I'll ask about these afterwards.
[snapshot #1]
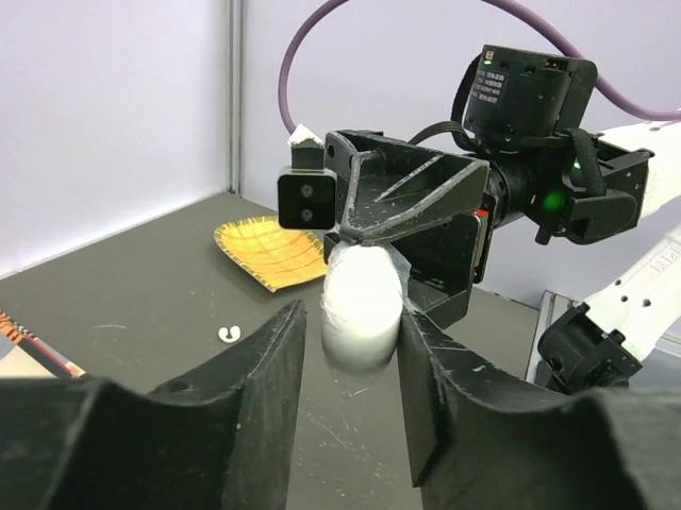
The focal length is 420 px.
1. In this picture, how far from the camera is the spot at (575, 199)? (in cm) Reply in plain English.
Close to 26.7 cm.
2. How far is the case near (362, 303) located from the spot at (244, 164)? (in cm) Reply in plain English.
Approximately 92.6 cm.
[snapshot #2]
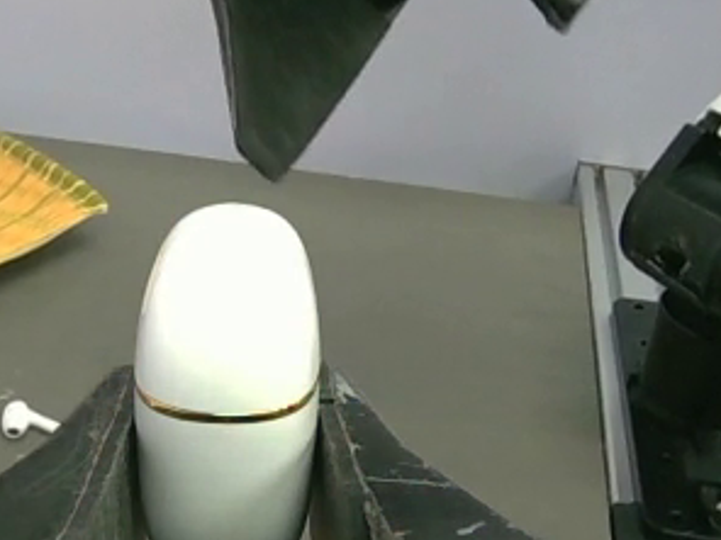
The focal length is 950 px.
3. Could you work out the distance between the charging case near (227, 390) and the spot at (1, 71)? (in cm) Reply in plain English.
~80.7 cm
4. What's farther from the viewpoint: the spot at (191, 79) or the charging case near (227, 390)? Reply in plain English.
The spot at (191, 79) is farther.
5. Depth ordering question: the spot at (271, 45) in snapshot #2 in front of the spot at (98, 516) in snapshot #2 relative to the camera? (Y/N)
N
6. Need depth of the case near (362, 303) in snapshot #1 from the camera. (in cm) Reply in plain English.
The camera is 12.6 cm from the case near (362, 303) in snapshot #1.
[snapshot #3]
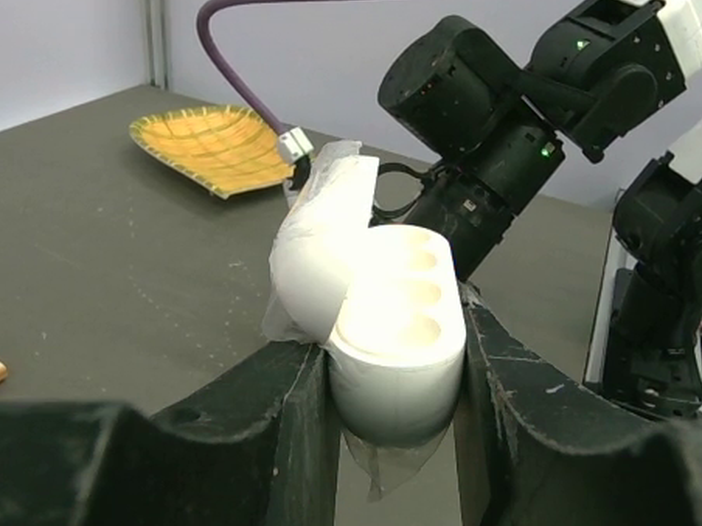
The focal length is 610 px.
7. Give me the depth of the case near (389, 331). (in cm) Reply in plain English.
Roughly 10.2 cm.
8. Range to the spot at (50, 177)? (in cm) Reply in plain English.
Its depth is about 66.2 cm.
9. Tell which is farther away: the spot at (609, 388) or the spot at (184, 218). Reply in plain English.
the spot at (184, 218)
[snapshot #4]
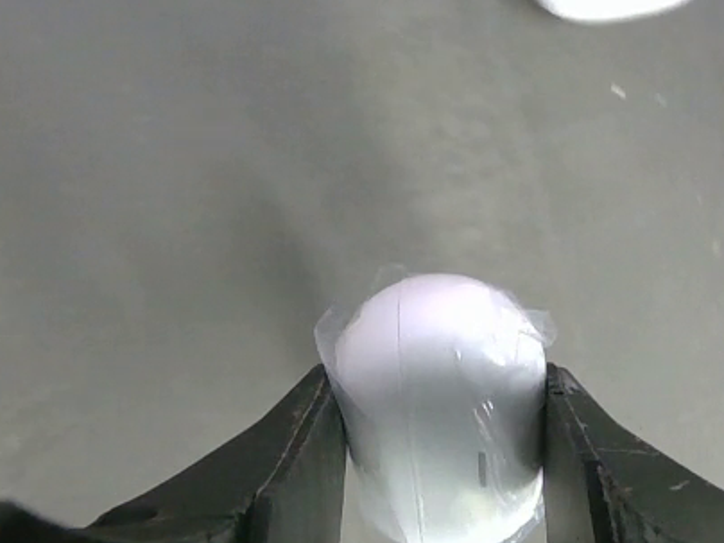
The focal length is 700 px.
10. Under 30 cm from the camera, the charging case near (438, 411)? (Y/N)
Y
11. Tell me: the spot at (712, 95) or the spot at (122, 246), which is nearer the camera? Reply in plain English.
the spot at (122, 246)
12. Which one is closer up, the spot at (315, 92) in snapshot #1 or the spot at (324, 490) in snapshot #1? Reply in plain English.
Pretty sure it's the spot at (324, 490) in snapshot #1.
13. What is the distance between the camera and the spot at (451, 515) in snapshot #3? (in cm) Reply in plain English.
36.3 cm.
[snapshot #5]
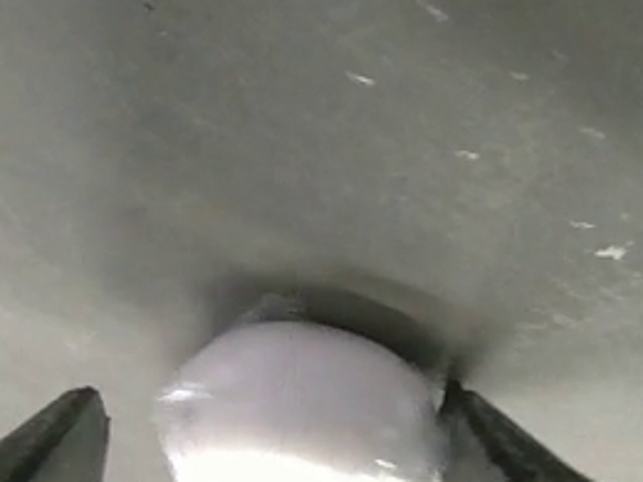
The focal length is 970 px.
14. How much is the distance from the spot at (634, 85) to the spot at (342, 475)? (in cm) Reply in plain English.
Estimated: 6.8 cm.
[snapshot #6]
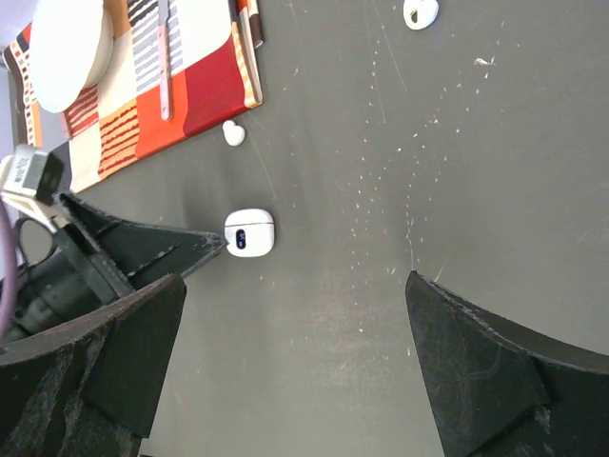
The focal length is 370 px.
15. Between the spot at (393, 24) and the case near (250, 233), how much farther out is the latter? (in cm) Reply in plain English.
4.8 cm behind.
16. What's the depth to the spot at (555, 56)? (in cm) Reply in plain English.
Estimated at 23.6 cm.
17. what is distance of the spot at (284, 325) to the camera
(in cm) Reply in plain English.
Around 34.9 cm.
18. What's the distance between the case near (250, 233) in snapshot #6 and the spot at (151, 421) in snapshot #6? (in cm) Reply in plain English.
23.2 cm
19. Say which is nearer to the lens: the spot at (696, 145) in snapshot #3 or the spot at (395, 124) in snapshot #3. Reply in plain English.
It's the spot at (696, 145) in snapshot #3.
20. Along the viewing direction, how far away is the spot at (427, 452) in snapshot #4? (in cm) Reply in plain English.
I'd say 13.0 cm.
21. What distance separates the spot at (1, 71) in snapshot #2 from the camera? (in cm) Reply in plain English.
I'd estimate 82.4 cm.
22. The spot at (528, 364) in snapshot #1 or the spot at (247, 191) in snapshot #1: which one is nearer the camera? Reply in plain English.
The spot at (528, 364) in snapshot #1 is closer.
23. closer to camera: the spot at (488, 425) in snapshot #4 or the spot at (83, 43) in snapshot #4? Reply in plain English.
The spot at (488, 425) in snapshot #4 is nearer.
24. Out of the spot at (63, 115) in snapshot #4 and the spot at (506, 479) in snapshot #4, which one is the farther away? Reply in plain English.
The spot at (63, 115) in snapshot #4 is farther.
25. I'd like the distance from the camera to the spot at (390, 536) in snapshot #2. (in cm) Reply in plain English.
Around 8.4 cm.
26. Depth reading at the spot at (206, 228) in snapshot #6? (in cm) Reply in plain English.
Depth: 40.7 cm.
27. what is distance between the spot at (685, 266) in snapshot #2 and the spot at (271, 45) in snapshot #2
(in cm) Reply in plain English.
Best guess: 28.4 cm.
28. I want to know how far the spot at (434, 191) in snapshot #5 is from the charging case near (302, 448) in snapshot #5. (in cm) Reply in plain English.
Looks like 4.2 cm.
